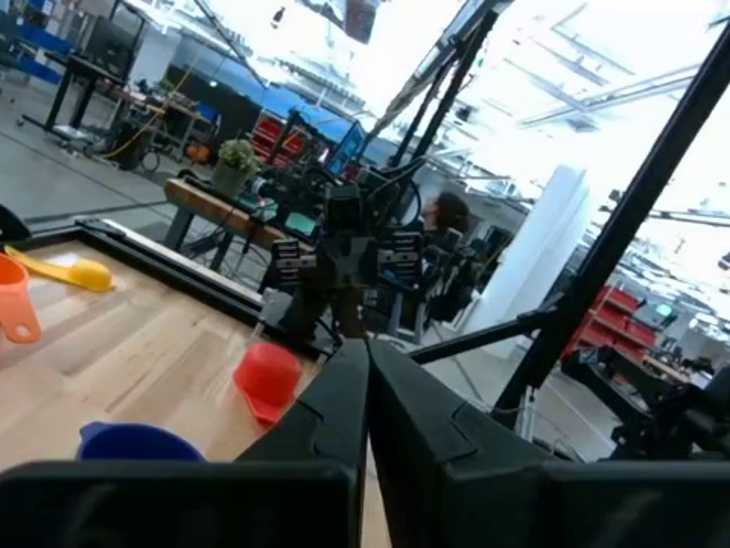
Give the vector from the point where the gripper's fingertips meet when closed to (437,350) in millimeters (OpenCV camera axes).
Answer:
(111, 101, 678)

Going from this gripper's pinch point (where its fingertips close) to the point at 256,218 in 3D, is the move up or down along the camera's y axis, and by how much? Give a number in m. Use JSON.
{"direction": "up", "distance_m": 0.227}

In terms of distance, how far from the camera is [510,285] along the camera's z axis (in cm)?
484.0

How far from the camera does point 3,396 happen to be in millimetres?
352

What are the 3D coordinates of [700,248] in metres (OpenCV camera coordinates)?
(3.205, -0.239, 4.960)

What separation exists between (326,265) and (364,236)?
0.061 metres

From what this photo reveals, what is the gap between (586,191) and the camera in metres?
4.766

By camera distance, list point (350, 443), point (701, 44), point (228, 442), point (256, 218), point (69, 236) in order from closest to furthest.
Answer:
point (350, 443) < point (228, 442) < point (69, 236) < point (256, 218) < point (701, 44)

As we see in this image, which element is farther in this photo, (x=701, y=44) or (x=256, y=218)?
(x=701, y=44)

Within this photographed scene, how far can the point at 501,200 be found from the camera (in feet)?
17.344

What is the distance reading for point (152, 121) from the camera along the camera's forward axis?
5.005m

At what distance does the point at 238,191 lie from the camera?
193.9 centimetres

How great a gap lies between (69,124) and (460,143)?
4.244m

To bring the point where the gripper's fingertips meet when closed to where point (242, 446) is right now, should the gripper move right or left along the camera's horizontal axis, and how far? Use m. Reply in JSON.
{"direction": "left", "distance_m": 0.117}

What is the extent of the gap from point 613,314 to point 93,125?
5838 mm

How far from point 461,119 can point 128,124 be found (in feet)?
11.645

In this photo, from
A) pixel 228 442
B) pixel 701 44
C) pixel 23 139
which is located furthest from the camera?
pixel 23 139

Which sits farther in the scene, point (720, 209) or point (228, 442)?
point (720, 209)

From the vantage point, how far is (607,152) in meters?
4.989

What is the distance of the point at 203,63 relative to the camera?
16.338 ft

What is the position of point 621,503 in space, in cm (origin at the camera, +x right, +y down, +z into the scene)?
(1.9, 1.7, 3.7)

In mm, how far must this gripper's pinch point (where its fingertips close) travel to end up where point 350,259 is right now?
460

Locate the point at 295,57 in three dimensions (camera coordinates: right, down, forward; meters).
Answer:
(-0.714, -2.214, 4.997)

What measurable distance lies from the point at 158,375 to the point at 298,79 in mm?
4983

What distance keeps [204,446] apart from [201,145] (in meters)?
5.120

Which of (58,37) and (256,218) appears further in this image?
(58,37)

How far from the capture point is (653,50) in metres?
4.240
